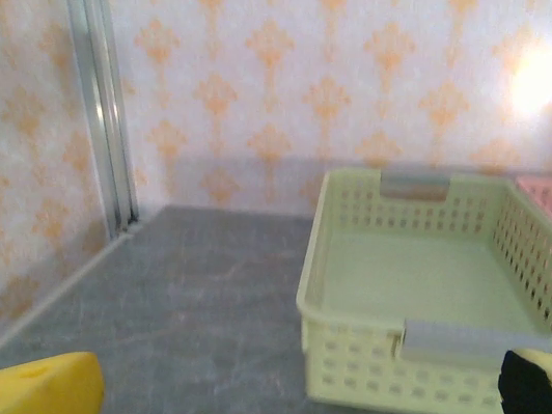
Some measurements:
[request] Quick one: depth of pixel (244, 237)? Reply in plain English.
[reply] Around 51.0 centimeters.
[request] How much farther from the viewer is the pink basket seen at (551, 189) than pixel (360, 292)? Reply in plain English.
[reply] Depth difference is 6.6 centimeters.
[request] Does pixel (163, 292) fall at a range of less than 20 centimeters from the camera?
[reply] No
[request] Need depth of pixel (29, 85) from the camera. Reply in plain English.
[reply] It's roughly 44.1 centimeters from the lens.
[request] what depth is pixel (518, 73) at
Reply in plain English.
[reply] Depth: 45.7 centimeters.
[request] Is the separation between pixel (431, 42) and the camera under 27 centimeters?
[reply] No
